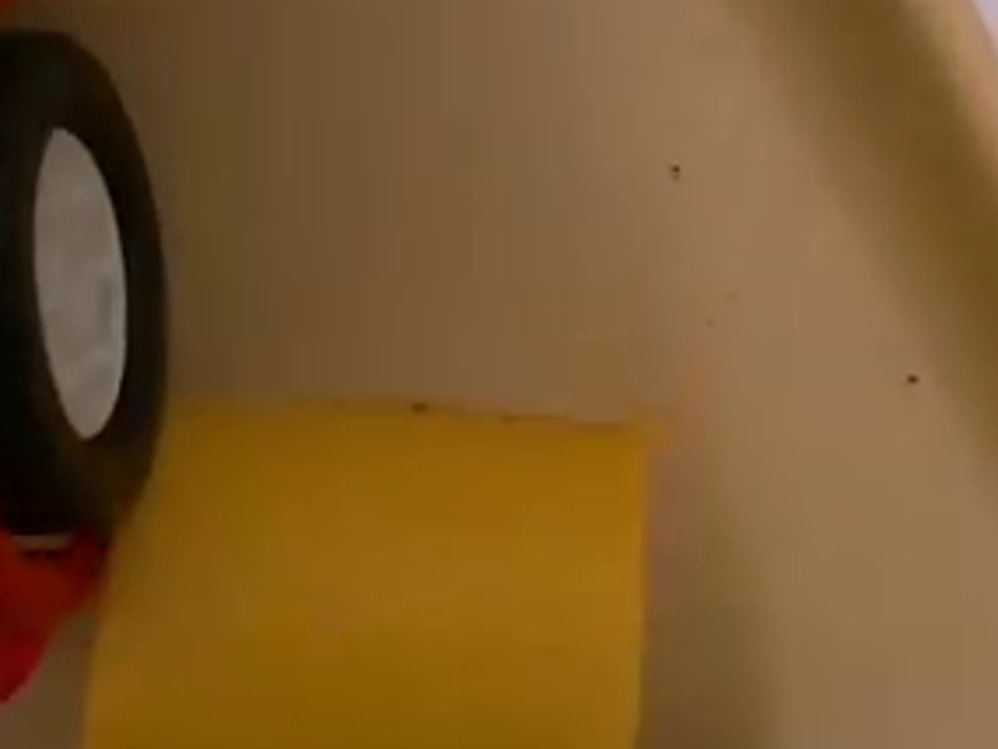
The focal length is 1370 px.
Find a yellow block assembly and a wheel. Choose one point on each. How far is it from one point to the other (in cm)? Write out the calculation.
Yellow block assembly: pixel (369, 663), depth ≈ 7.8 cm
Wheel: pixel (47, 232), depth ≈ 6.9 cm
Difference across the image ≈ 2.8 cm
Depth difference = 7.8 - 6.9 = 0.9 cm
Total distance = √(difference across the image² + depth difference²) = √(2.8² + 0.9²) = 2.9 cm
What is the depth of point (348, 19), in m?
0.082
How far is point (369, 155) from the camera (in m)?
0.085
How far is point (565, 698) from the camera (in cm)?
7.8
